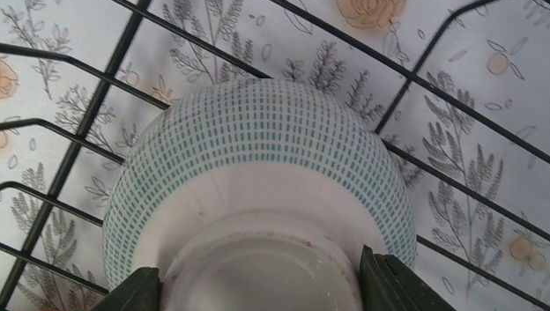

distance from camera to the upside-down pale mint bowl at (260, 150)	9.5cm
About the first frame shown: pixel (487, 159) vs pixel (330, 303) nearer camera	Pixel (330, 303)
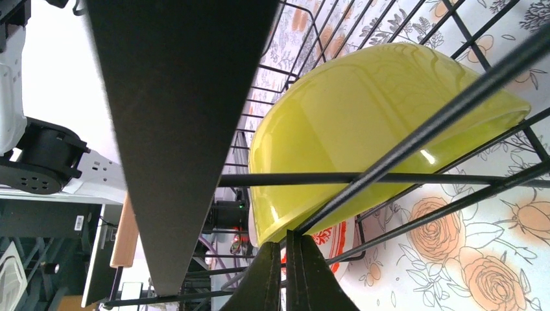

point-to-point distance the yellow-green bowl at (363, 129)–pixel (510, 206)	10.9cm
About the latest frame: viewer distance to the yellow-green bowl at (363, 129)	7.4cm
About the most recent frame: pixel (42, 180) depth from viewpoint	39.1cm
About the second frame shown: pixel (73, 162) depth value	42.3cm
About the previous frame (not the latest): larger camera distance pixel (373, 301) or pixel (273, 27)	Pixel (273, 27)
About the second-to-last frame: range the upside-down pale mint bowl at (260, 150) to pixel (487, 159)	13.2cm
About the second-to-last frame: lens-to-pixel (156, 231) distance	9.4cm
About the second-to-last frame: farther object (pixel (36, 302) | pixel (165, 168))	Pixel (36, 302)
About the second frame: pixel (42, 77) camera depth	64.1cm
